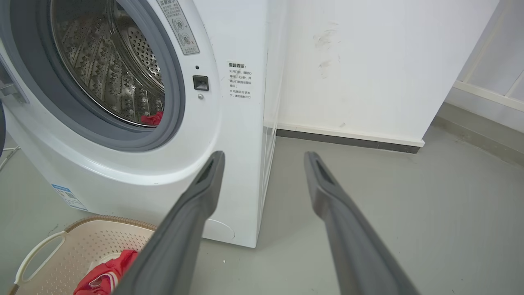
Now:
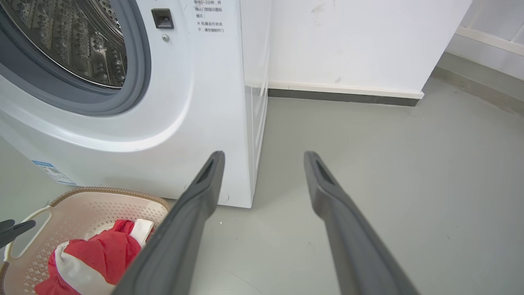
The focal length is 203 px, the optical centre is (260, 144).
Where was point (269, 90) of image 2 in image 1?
[277, 130]
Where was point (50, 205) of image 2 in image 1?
[65, 230]
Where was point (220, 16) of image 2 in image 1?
[249, 87]
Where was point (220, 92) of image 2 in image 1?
[241, 142]
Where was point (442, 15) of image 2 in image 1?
[438, 74]
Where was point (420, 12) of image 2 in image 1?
[418, 70]
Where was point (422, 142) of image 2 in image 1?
[425, 189]
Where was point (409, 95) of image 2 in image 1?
[410, 142]
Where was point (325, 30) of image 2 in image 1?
[331, 81]
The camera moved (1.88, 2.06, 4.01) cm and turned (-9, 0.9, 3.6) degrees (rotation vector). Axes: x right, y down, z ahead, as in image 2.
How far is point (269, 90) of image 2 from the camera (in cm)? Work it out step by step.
In image 1: (277, 130)
Lens distortion: small
With the camera's turn undone = (277, 130) rotated by (9, -0.9, -3.6) degrees = (272, 96)
Disparity in y = 96 - 90 = 6 px, too small to triangulate
Depth by eye: about 94.4 cm
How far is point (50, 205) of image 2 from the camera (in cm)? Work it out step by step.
In image 1: (65, 230)
Lens distortion: too large to triangulate
Depth by eye: about 42.1 cm
